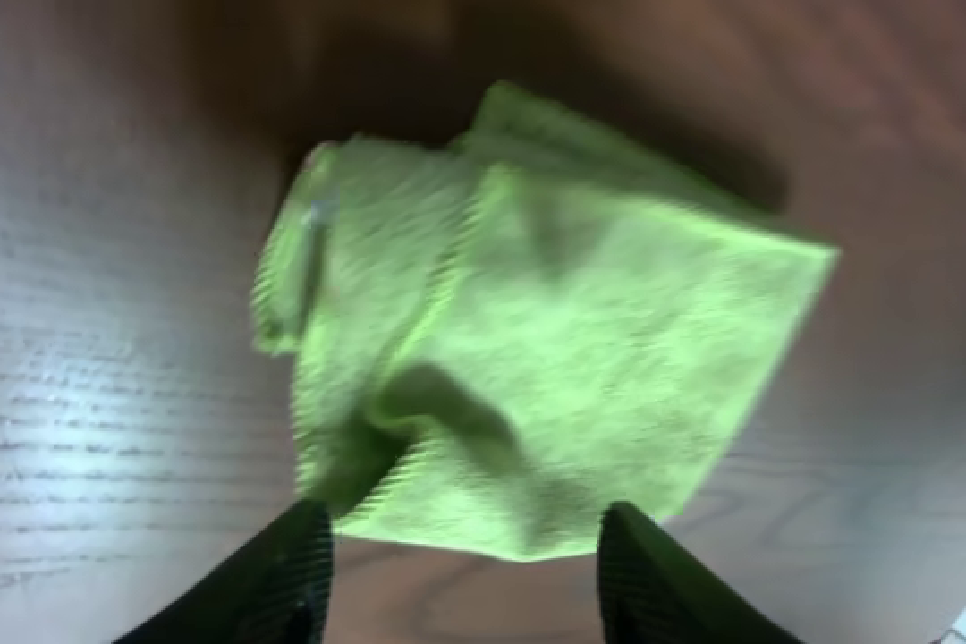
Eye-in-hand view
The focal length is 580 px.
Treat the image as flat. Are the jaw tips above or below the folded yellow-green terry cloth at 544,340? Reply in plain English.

The jaw tips appear below the folded yellow-green terry cloth at 544,340 in the image.

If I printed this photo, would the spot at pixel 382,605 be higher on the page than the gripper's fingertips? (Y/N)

N.

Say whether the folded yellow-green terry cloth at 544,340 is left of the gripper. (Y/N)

N

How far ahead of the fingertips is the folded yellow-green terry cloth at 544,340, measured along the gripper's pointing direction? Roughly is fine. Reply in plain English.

The axial distance from the jaws to the folded yellow-green terry cloth at 544,340 is 2in.

